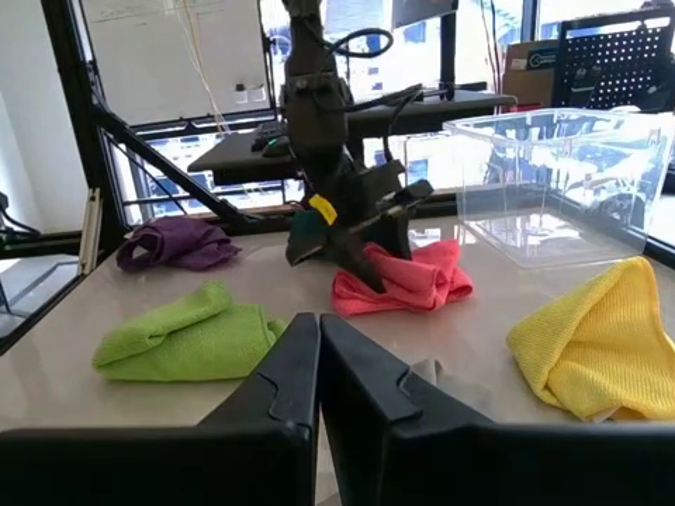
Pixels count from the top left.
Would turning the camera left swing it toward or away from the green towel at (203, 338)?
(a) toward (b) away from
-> a
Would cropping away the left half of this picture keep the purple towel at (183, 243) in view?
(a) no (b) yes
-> a
